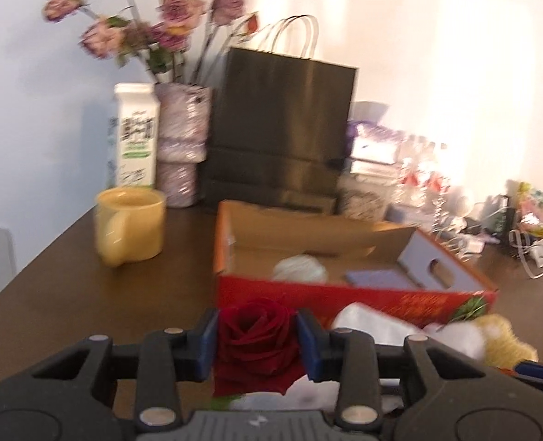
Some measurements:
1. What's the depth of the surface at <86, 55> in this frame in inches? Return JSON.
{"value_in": 25.3}
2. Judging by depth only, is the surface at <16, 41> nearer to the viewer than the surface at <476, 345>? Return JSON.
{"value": false}
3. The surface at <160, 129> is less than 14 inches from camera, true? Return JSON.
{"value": false}
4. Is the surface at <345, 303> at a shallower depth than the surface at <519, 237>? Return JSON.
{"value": true}
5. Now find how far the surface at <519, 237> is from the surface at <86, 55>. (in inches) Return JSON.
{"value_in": 45.8}
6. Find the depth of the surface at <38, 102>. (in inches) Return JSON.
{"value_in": 26.1}
